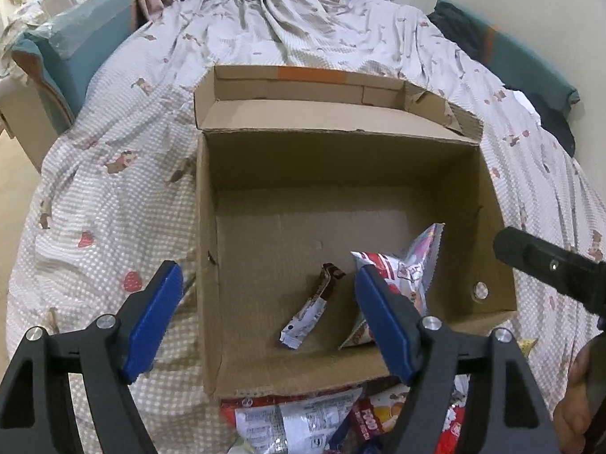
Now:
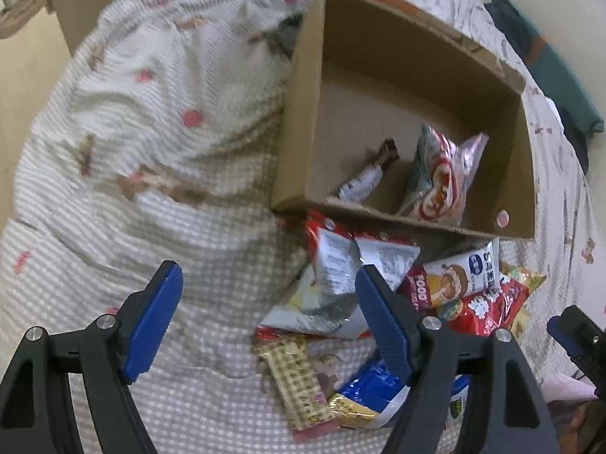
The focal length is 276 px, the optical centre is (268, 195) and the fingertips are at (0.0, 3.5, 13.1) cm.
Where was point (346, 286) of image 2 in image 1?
[272, 447]
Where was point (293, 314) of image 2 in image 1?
out of view
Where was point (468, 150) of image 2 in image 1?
[417, 258]
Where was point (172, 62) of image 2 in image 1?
[105, 218]
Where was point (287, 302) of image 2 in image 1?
[242, 444]
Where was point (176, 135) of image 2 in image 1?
[120, 302]
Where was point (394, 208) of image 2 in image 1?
[346, 331]
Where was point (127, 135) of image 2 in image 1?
[80, 308]
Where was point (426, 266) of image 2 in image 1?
[373, 399]
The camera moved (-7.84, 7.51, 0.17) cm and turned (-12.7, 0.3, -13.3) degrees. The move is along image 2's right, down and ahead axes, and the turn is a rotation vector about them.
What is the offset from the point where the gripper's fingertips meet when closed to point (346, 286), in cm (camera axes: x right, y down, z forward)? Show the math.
Same point in image 1: (272, 447)
Lens distortion: too large to triangulate
Depth ~ 15.0 cm
Right of the camera ~ 4.6 cm
Down from the camera ~ 5.3 cm
Offset = (right, down, depth) - fingertips = (4.6, 5.3, 15.0) - (0.0, 3.5, 13.1) = (4.6, 1.8, 1.9) cm
Would the fingertips close on that exact spot? no
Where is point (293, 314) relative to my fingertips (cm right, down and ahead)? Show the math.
Same point in image 1: out of view, so can't triangulate
Depth ~ 17.7 cm
Right of the camera ~ 1.8 cm
Down from the camera ~ 8.2 cm
Offset = (right, down, depth) - fingertips = (1.8, 8.2, 17.7) - (0.0, 3.5, 13.1) = (1.8, 4.7, 4.6) cm
Would the fingertips close on that exact spot? no
